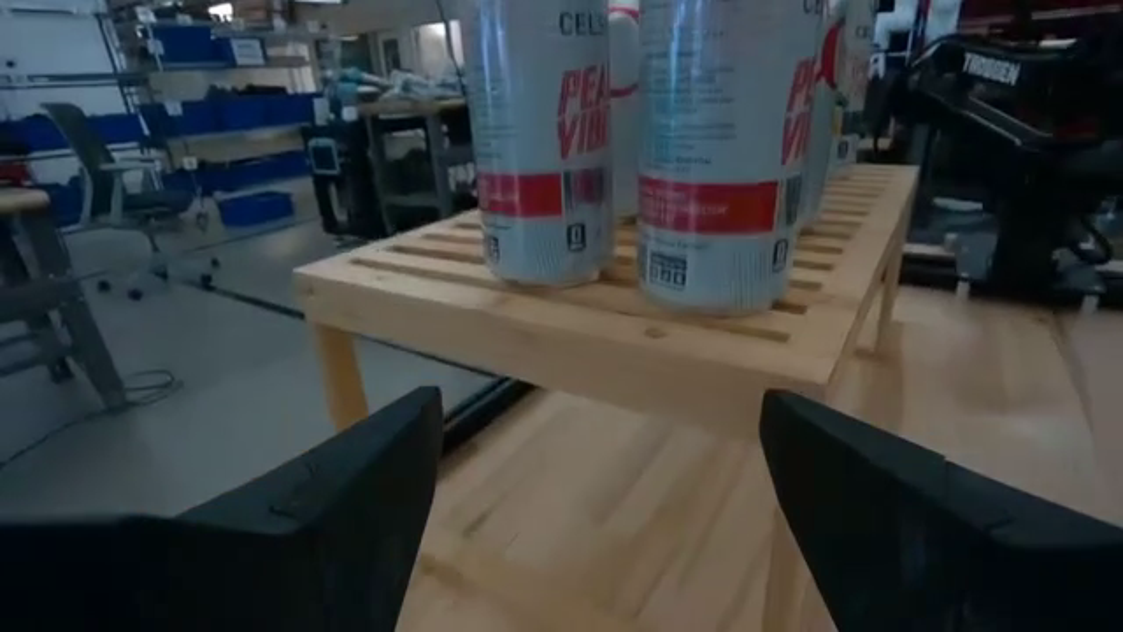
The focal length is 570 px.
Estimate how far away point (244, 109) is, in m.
4.473
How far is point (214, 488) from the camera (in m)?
1.764
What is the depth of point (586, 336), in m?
0.193
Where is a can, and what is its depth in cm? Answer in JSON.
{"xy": [536, 43], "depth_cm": 19.6}
